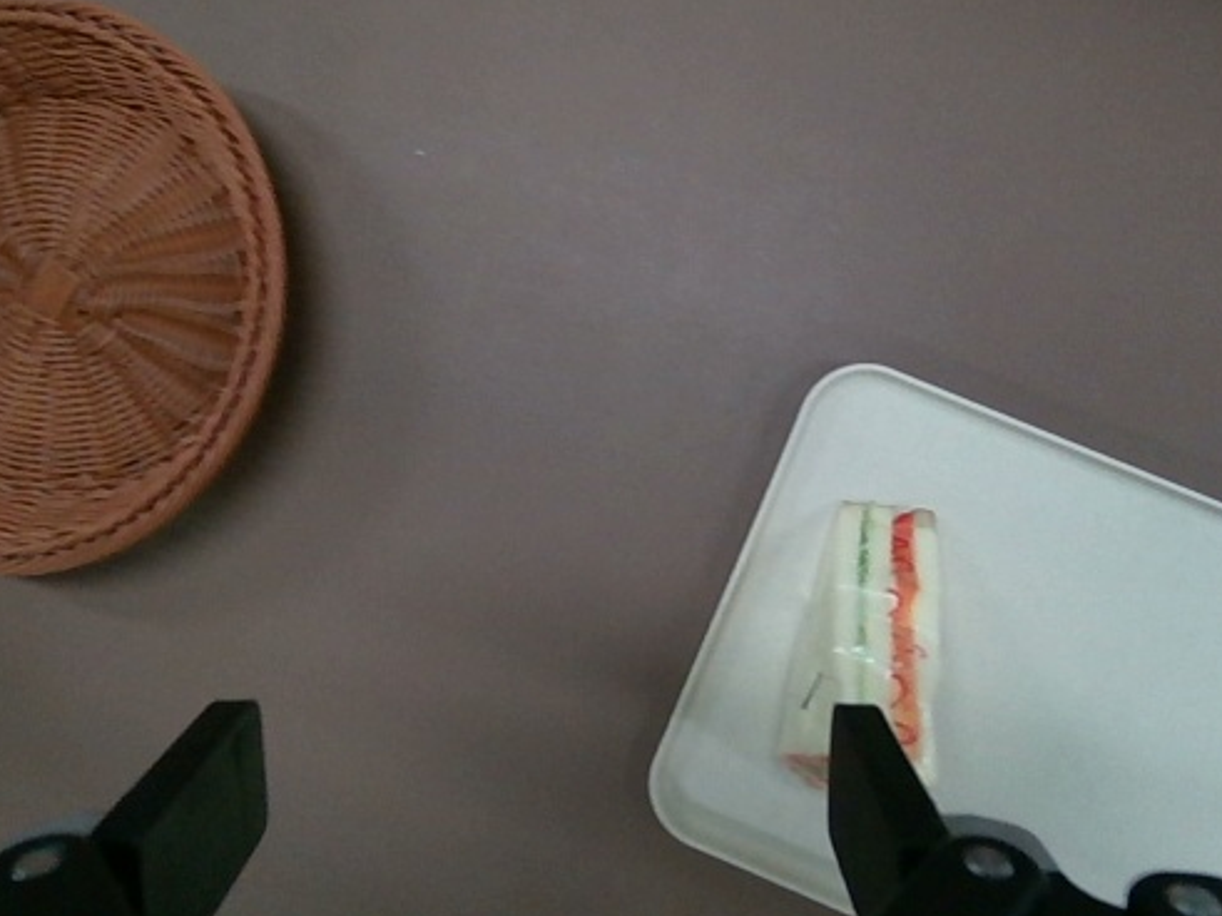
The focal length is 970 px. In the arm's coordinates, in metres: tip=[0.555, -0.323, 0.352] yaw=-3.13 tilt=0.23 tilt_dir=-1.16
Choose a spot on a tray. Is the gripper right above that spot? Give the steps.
Tray: at (1180, 678)
Where the gripper would land: (661, 531)
Error right in the picture ≈ 0.260 m
Error up in the picture ≈ -0.076 m
Picture right, in the arm's axes = (cos(yaw), sin(yaw)) = (cos(-3.13), sin(-3.13)) = (-1.000, -0.012)
Picture up, in the arm's axes = (-sin(yaw), cos(yaw)) = (0.012, -1.000)
Move = error right * picture right + error up * picture up = 0.260 * (-1.000, -0.012) + (-0.076) * (0.012, -1.000) = (-0.261, 0.073) m
New position = tip + move = (0.555, -0.323) + (-0.261, 0.073) = (0.294, -0.250) m
Distance to move = sqrt((-0.261)^2 + 0.073^2) = 0.271 m
Lined up (within 0.02 m)? 0.271 >= 0.02, so no
